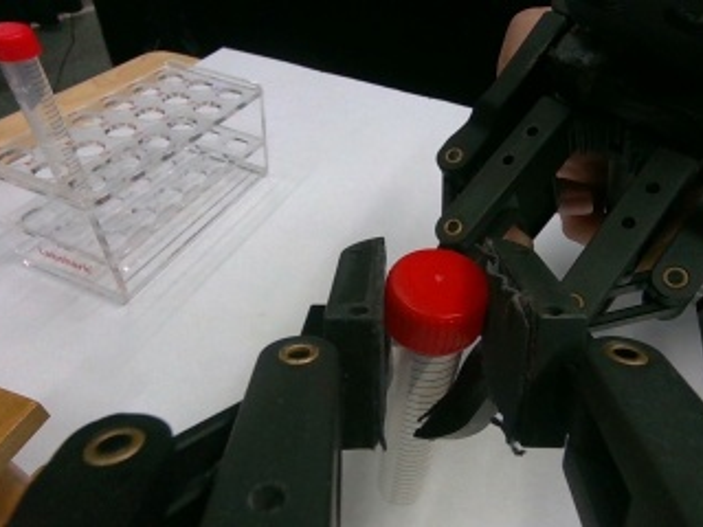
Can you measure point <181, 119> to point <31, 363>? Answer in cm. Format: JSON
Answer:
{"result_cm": 15.9}
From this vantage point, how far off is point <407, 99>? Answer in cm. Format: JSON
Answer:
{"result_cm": 49.5}
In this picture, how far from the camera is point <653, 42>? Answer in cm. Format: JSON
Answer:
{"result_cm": 11.3}
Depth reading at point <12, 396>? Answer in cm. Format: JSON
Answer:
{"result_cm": 14.7}
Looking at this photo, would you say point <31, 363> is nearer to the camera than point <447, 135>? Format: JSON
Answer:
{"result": true}
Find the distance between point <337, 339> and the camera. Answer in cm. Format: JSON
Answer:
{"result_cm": 7.6}
